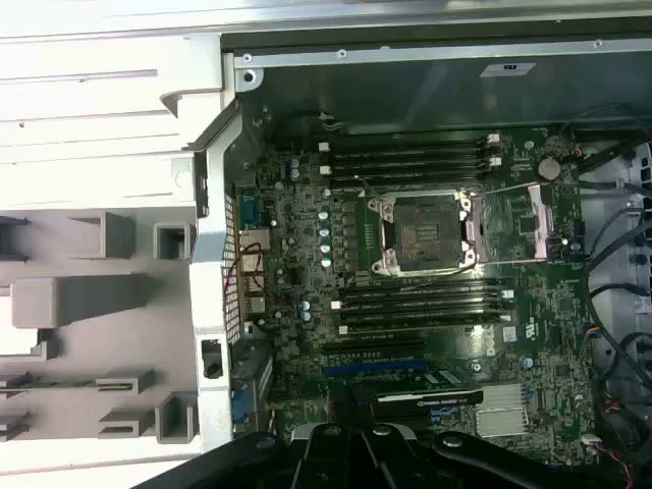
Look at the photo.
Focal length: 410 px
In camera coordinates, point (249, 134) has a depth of 250 millimeters.
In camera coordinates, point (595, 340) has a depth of 364 millimeters.
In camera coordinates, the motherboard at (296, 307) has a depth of 355 millimeters.
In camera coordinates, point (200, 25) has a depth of 383 millimeters.
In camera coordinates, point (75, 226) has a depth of 365 millimeters.
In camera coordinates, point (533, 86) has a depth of 280 millimeters.
